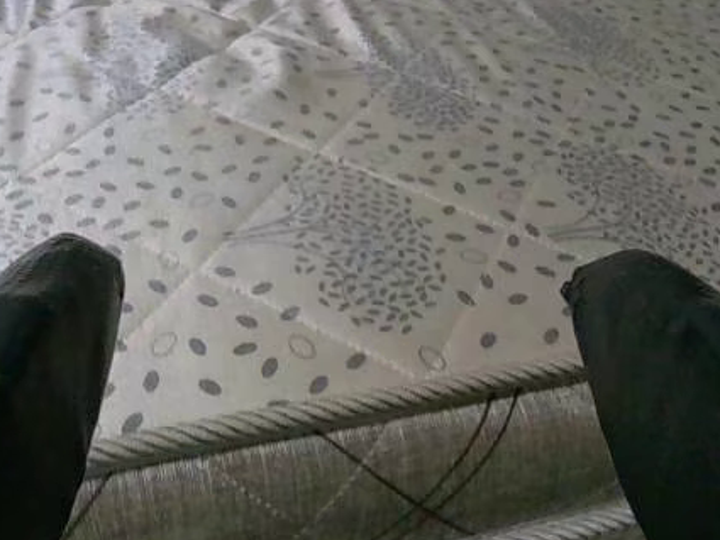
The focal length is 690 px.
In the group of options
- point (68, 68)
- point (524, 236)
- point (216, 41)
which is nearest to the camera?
point (524, 236)

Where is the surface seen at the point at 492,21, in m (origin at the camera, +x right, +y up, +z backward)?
(0.093, 0.177, -0.489)

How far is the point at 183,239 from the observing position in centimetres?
28.9

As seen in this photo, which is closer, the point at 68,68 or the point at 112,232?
the point at 112,232

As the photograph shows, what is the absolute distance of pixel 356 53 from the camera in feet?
1.396

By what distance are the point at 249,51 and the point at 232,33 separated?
1.02 inches

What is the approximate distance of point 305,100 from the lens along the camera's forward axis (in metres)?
0.379

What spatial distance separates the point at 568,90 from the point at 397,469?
28.2 cm

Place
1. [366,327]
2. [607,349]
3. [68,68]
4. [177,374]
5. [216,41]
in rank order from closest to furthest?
[607,349], [177,374], [366,327], [68,68], [216,41]

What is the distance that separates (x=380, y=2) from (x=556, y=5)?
14.1 cm

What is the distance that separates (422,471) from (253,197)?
14.2 cm

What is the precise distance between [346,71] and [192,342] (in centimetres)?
21.9

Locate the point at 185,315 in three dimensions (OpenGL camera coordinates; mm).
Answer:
(-68, -18, -261)

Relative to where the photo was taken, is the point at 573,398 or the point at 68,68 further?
the point at 68,68

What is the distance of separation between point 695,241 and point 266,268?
0.209 metres

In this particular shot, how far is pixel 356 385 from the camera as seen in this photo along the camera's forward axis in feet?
0.834

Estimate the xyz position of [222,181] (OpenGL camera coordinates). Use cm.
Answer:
(-6.5, 4.2, -31.9)

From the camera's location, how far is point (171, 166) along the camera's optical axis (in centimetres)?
32.2

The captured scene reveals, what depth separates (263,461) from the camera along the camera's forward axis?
0.234 m

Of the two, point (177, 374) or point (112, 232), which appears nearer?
point (177, 374)

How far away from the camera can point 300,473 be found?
0.239m

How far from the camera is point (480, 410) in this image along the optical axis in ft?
0.869

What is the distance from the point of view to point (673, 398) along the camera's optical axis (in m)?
0.081
